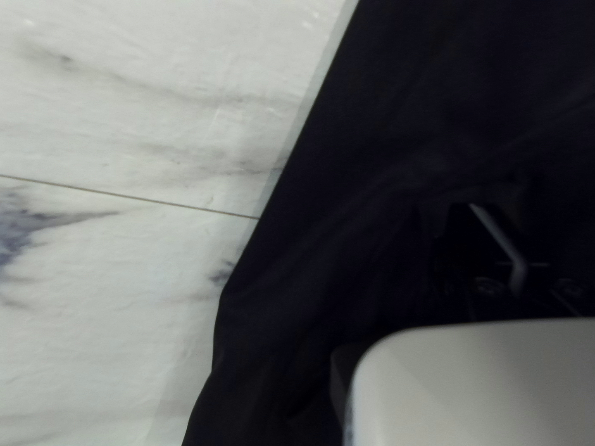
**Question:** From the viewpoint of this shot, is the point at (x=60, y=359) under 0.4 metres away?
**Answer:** Yes.

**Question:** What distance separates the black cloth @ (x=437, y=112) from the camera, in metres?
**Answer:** 0.165 metres.

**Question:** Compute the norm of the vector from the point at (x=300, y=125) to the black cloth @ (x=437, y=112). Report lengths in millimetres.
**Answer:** 53 millimetres.

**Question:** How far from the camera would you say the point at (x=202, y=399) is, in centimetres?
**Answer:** 20.1 centimetres.

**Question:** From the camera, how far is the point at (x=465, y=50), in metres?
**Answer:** 0.156 metres.

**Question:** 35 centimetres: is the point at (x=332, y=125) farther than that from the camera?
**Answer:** No.

